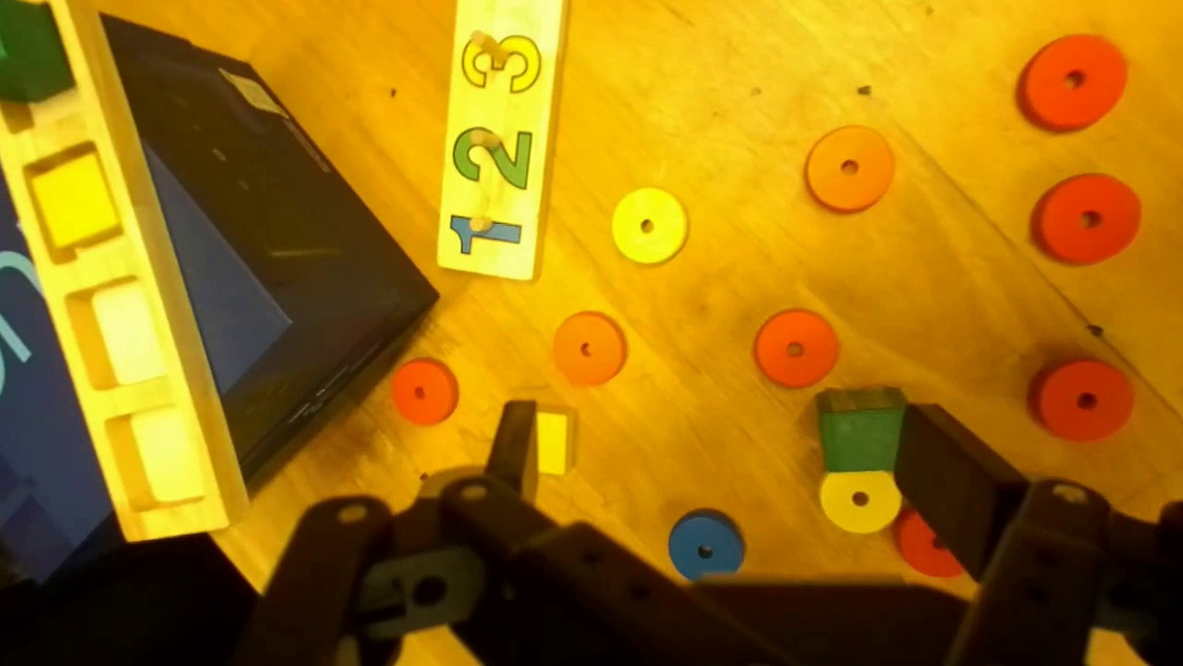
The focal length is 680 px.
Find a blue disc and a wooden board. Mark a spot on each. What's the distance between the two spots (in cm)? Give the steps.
Blue disc: pixel (704, 537), depth ≈ 34.4 cm
Wooden board: pixel (503, 95), depth ≈ 33.2 cm
Offset across the image ≈ 24.2 cm
Depth offset = 34.4 - 33.2 = 1.2 cm
Straight-line distance = sqrt(offset across the image^2 + depth offset^2) = sqrt(24.2^2 + 1.2^2) = 24.2 cm
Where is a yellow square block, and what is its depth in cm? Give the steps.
Position in the image: (71, 195)
Edges: (61, 164), (87, 239)
Size in pixels = sqrt((87 - 61)^2 + (239 - 164)^2) = 79 px
Physical size ≈ 2.9 cm
Distance from the camera = focal length * physical size / size in pixels = 680 * 2.9 / 79 = 25.0 cm
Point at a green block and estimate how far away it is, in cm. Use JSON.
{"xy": [860, 414], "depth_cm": 28.5}
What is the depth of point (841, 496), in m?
0.32
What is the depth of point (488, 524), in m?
0.11
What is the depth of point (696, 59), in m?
0.32
